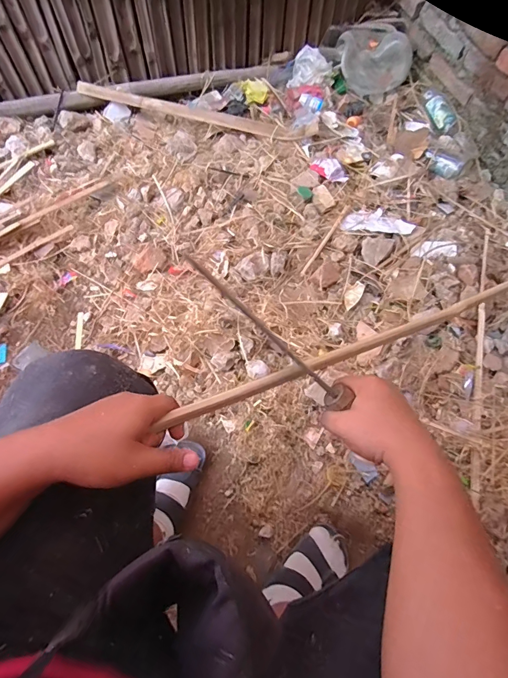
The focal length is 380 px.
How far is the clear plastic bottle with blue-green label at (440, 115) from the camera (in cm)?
117.2
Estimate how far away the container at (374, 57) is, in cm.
125.5
